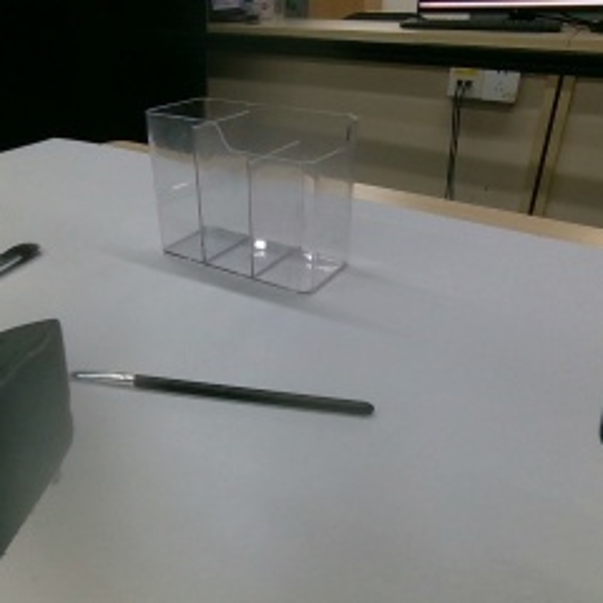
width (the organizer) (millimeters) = 134
